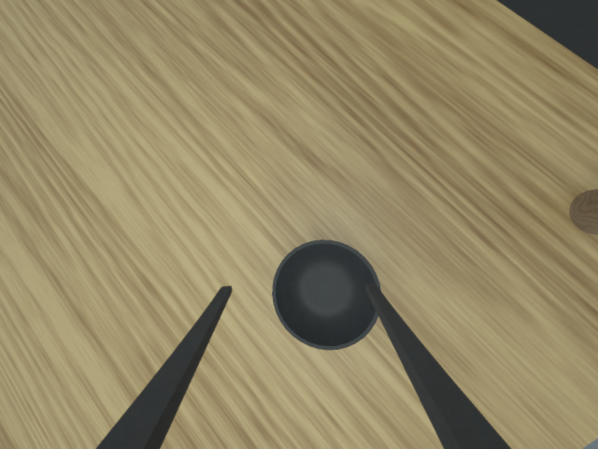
Quick one: depth of the point at (413, 322), in cm? Return JSON. Answer: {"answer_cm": 18.0}
Is the bowl at (325, 295) nearer the camera than the point at (205, 40) is? Return JSON. Answer: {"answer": true}
Straight-line distance, the point at (508, 36) to the bowl at (325, 295), in cm? Return JSON. Answer: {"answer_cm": 26.0}
